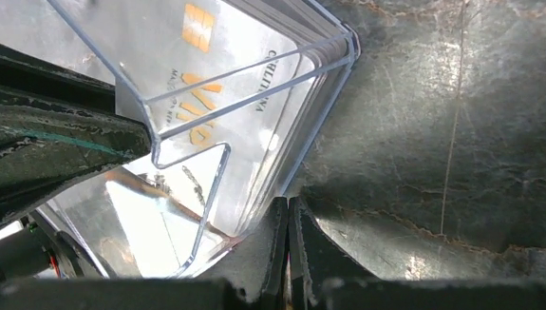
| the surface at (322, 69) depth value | 11 cm |
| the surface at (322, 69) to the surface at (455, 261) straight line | 7 cm |
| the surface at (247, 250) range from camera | 9 cm |
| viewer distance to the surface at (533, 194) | 9 cm |
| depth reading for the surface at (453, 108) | 10 cm |
